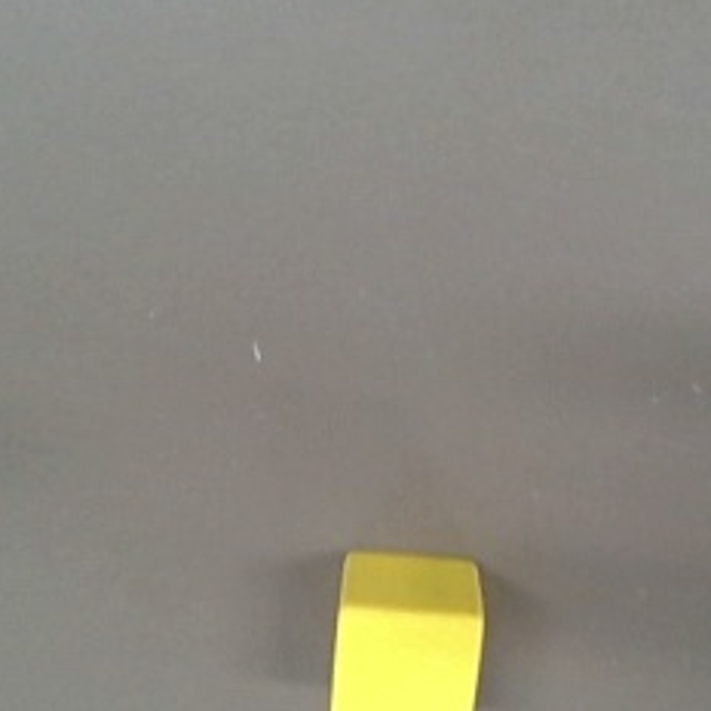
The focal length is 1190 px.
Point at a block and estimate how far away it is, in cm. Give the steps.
Location: (409, 648)
Opposite edges: (336, 642), (482, 653)
Size in pixels = √((482 - 336)² + (653 - 642)²) = 146 px
Real size ≈ 4.9 cm
Depth = focal length · real size / size in pixels = 1190 · 4.9 / 146 = 39.9 cm
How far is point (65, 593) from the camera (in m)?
0.450
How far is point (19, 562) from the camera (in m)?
0.447
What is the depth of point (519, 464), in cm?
43.0
